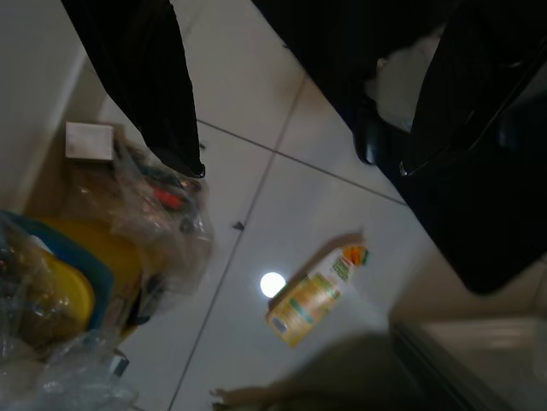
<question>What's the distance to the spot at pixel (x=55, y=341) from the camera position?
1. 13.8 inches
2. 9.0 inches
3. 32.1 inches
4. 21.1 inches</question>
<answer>1</answer>
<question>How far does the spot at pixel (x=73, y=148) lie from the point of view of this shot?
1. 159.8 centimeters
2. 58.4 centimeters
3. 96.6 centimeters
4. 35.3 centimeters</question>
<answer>2</answer>
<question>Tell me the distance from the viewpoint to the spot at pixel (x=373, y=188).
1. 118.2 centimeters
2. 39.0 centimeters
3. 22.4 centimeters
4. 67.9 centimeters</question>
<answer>4</answer>
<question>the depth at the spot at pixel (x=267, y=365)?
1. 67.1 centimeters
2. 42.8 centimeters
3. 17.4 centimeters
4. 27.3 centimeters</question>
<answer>1</answer>
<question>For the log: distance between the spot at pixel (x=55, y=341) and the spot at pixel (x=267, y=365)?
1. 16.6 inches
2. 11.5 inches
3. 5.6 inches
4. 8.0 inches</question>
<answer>1</answer>
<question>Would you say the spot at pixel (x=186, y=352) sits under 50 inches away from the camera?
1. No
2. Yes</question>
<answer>2</answer>
